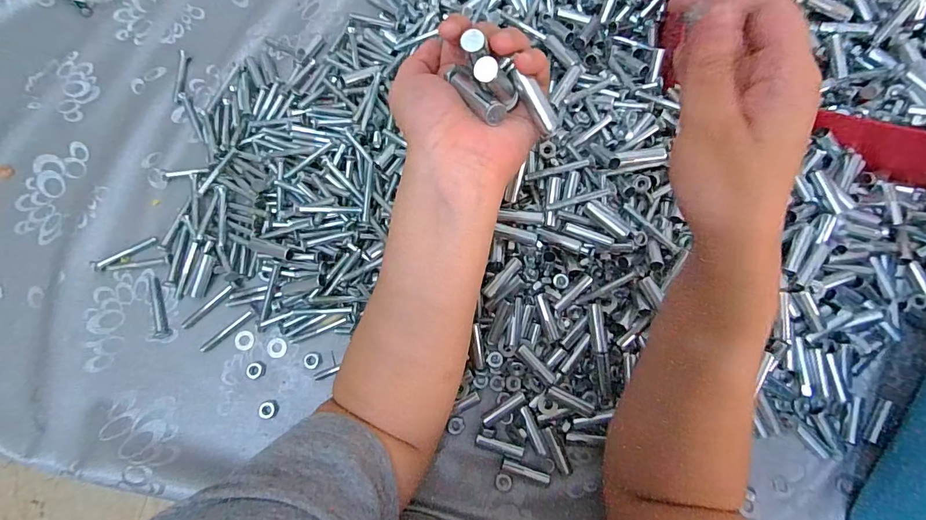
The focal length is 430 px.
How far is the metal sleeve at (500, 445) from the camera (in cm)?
34.8
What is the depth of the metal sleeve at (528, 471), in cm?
34.2
